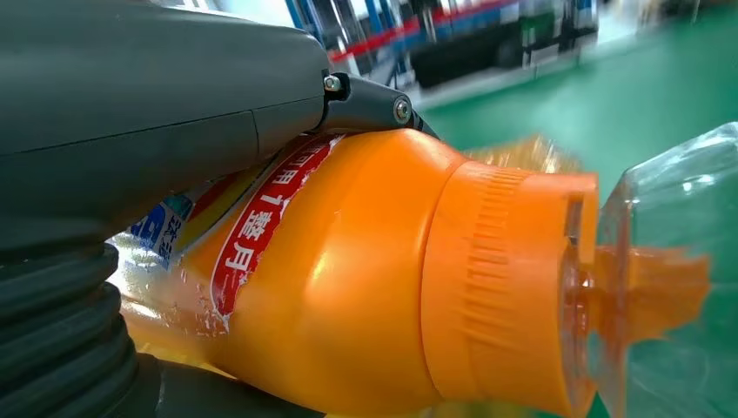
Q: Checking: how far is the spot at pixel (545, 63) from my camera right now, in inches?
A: 29.6
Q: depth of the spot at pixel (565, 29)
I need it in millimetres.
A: 738
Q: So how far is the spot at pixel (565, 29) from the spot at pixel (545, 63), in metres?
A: 0.073
